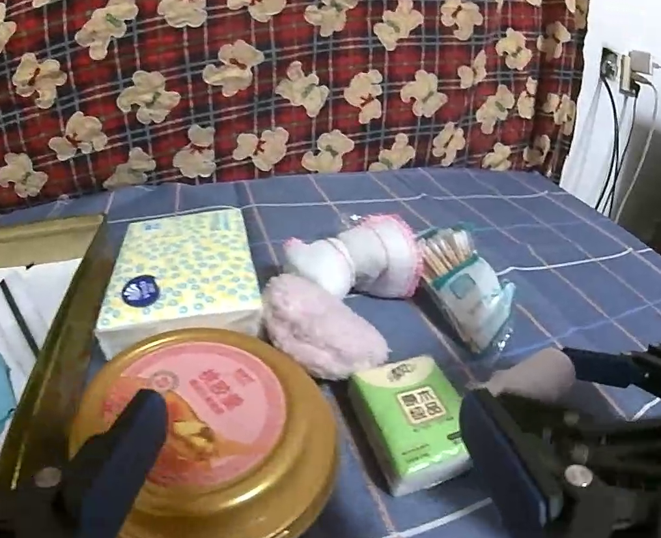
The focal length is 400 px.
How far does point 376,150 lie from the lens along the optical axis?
57.7cm

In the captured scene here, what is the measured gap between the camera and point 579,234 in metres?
0.448

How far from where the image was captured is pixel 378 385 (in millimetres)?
195

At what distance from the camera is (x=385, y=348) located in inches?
8.64

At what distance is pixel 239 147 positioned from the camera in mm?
507

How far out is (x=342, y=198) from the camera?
480 mm

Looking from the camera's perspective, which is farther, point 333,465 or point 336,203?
point 336,203

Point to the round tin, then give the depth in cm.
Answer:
(206, 439), 13.0 cm

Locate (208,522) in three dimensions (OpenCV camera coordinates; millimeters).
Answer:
(-40, 83, 107)

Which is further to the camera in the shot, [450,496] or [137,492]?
[450,496]

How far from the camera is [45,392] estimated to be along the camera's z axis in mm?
149

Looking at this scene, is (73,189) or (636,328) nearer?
(636,328)

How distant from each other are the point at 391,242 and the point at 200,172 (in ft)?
1.098

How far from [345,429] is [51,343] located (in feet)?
0.532

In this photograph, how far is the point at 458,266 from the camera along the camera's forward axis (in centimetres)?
28.0

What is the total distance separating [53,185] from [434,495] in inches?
21.20

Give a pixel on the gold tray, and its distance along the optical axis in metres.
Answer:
[66,312], 0.192 metres

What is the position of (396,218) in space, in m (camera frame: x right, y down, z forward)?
(0.051, -0.038, 0.299)

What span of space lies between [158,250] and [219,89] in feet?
0.976
